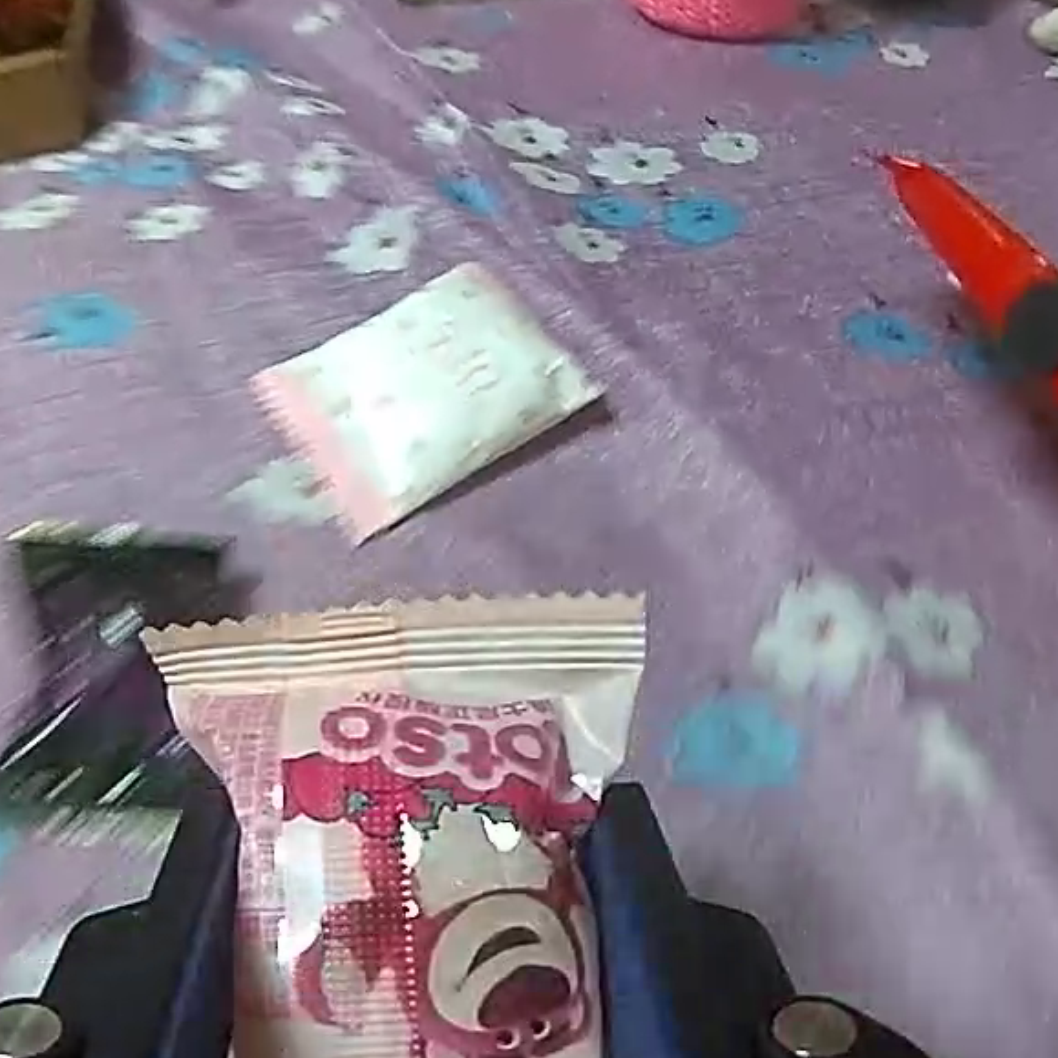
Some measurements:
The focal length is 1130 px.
Any idea how wide the white-and-pink sachet @ (424,395) is? Give it in centimetres. Tell me briefly. -> roughly 6.2 centimeters
If you measured straight from the white-and-pink sachet @ (424,395) to the strawberry bear @ (430,936) with a ruler, what would you get? Give it in centimetres. Tell me briefly. -> Roughly 16.0 centimeters.
what depth is the strawberry bear @ (430,936) at
Give it in centimetres. Tell me briefly. -> It's roughly 9.9 centimeters from the lens.
The bench @ (927,973) is how far from the dark crinkled wrapper @ (105,678)? Give it in centimetres. Tell me briefly. -> Approximately 15.5 centimeters.
